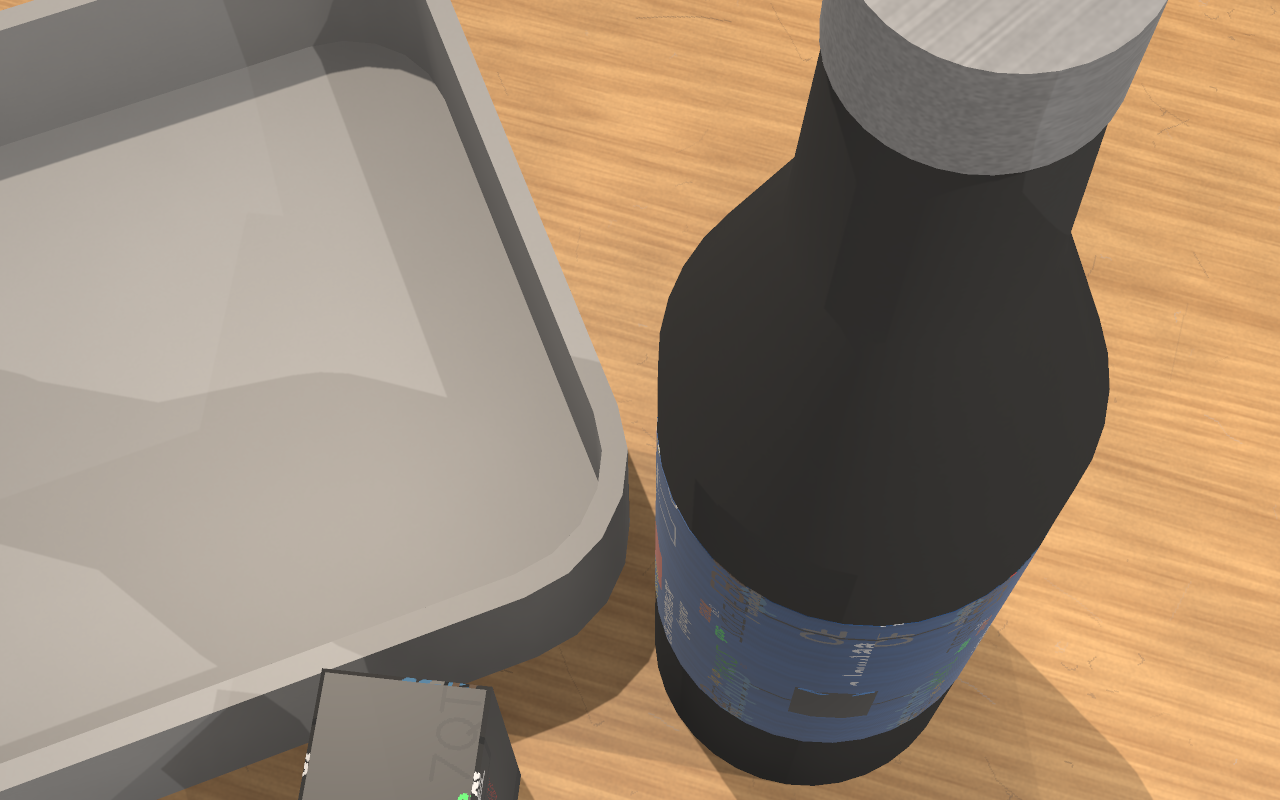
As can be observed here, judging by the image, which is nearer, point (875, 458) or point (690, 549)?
point (875, 458)

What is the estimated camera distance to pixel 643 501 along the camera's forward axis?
38.5 centimetres

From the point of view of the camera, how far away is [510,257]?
398 mm

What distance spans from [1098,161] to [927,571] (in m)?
0.207

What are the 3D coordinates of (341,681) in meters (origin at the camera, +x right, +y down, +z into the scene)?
(-0.048, 0.045, 0.295)

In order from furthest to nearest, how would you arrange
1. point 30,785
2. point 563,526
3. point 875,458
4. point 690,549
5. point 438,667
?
1. point 563,526
2. point 438,667
3. point 30,785
4. point 690,549
5. point 875,458

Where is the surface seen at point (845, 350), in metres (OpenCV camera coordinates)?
(0.023, -0.006, 0.207)

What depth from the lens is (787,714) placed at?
31.0 cm

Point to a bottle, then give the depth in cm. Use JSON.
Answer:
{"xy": [883, 378], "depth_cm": 20.8}

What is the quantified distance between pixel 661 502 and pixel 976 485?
6.6 centimetres

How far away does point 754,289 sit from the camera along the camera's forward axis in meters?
0.217

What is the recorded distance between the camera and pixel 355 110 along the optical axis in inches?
16.44

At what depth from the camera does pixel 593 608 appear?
14.57 inches

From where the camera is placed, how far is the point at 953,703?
0.368 m

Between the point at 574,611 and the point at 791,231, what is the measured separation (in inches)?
6.61

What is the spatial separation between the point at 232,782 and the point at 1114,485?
0.621 ft

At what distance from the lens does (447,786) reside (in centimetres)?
28.9

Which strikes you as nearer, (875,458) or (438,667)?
(875,458)
